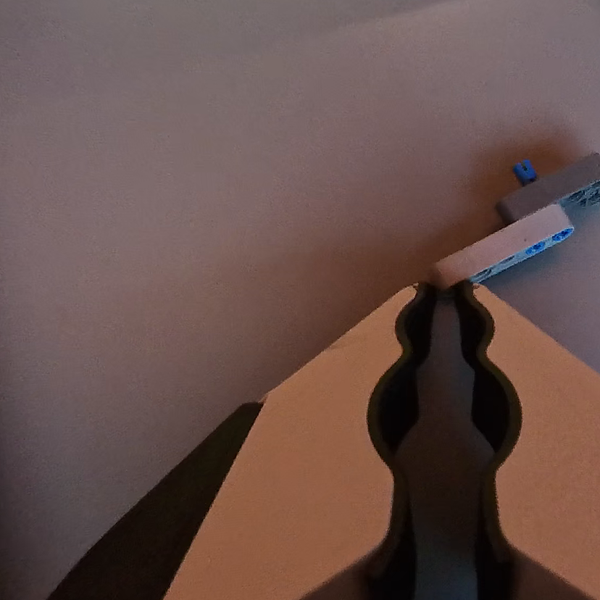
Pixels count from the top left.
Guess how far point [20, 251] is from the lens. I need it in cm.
18.3 centimetres
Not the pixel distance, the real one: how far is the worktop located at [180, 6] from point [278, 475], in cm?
17.0 centimetres
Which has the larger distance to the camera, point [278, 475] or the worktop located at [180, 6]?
the worktop located at [180, 6]
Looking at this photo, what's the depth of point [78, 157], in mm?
191 millimetres
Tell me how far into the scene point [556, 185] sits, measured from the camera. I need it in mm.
146 millimetres
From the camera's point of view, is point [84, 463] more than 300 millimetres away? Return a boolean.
false
